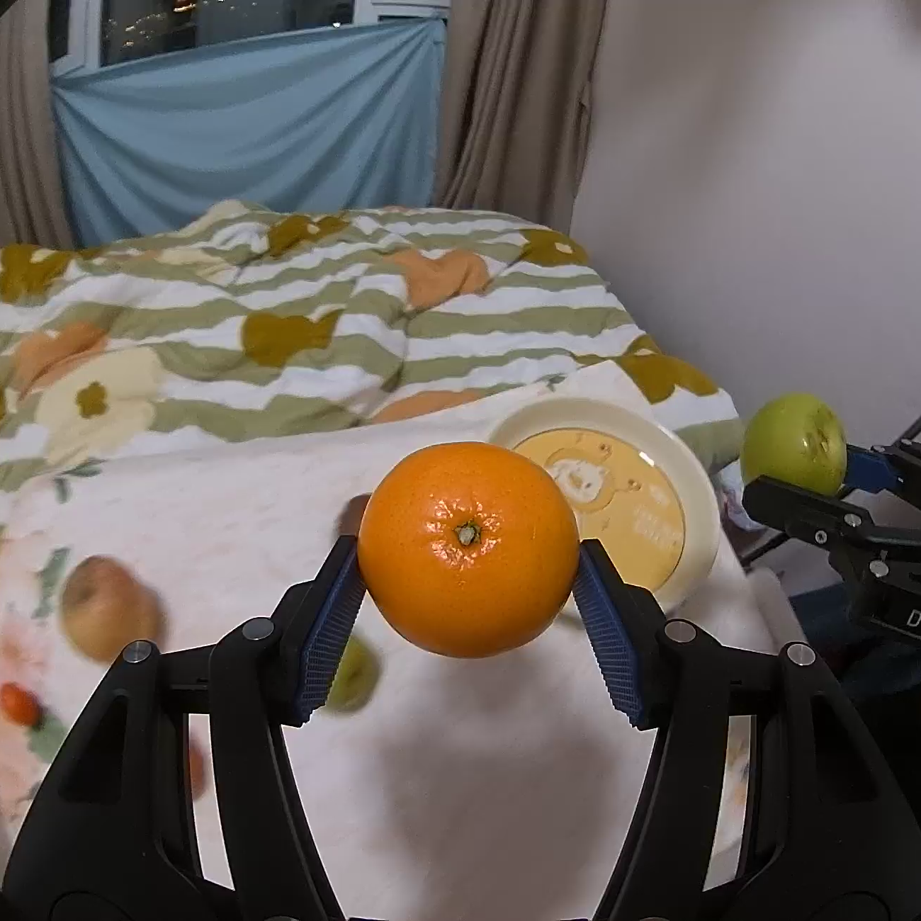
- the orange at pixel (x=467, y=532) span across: 5.4 centimetres
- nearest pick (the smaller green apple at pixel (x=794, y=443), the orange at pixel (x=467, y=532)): the orange
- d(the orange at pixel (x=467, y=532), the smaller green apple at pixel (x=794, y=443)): 12.8 centimetres
